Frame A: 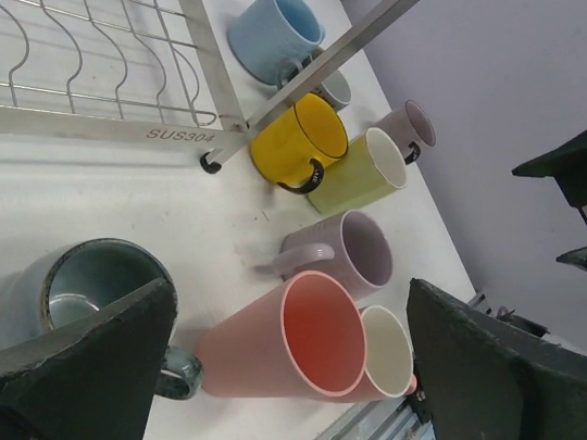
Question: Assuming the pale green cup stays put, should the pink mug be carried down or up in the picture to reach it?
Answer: up

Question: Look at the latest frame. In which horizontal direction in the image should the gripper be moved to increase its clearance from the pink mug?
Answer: left

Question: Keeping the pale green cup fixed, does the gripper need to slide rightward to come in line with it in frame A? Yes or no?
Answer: yes

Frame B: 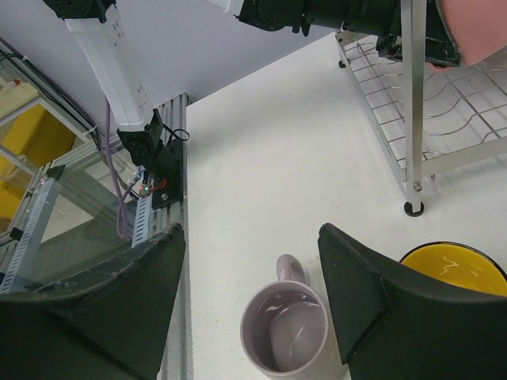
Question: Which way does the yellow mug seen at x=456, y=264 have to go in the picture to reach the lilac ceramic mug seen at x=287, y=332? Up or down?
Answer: down

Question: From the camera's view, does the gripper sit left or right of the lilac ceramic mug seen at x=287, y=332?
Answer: left

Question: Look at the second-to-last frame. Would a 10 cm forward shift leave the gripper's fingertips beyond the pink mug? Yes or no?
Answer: yes

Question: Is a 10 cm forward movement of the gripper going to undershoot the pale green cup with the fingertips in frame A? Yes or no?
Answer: yes

